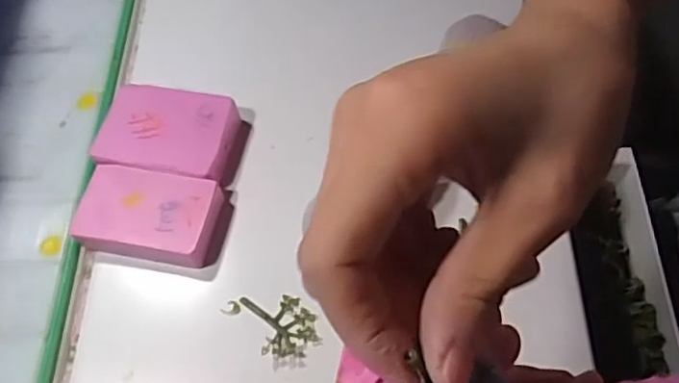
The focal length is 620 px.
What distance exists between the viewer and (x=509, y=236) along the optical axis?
0.15 metres

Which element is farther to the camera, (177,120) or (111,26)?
(111,26)

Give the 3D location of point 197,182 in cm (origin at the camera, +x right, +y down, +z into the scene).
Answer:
(-7.7, -0.5, 33.5)

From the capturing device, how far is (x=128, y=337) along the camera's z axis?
31.8cm

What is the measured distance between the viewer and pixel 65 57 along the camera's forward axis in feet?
1.30

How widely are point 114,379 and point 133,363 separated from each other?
0.01 m

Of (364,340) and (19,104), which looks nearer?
(364,340)

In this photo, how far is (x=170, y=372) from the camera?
307 millimetres

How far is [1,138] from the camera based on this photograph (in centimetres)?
37.3

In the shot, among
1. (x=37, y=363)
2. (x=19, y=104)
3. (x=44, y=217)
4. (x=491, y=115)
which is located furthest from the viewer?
(x=19, y=104)

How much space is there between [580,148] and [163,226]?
232 millimetres

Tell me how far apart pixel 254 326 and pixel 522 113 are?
208 millimetres

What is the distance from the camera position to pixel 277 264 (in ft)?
1.08

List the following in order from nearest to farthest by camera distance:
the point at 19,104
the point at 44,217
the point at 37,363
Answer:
1. the point at 37,363
2. the point at 44,217
3. the point at 19,104

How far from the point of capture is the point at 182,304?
32.2 cm

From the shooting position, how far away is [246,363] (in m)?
0.31

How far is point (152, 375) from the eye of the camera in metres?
0.31

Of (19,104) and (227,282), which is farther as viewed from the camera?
(19,104)

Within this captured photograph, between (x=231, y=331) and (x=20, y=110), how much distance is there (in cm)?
19.8

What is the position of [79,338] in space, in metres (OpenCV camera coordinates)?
(-0.135, 0.076, 0.322)

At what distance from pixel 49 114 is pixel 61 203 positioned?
2.53 inches

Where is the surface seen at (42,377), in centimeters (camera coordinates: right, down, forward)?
(-14.6, 9.1, 30.5)

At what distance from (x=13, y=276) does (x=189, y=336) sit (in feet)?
0.33
